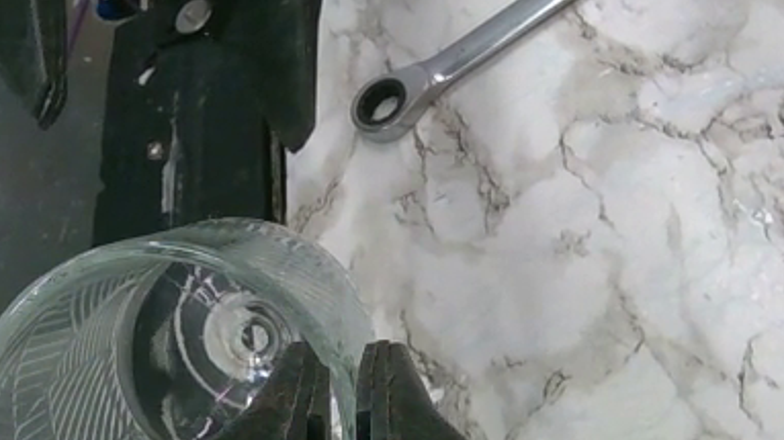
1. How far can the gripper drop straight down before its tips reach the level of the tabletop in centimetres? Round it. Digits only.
18
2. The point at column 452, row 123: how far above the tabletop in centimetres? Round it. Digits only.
0
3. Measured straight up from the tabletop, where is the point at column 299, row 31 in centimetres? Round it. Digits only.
13
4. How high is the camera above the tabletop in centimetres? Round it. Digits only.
30
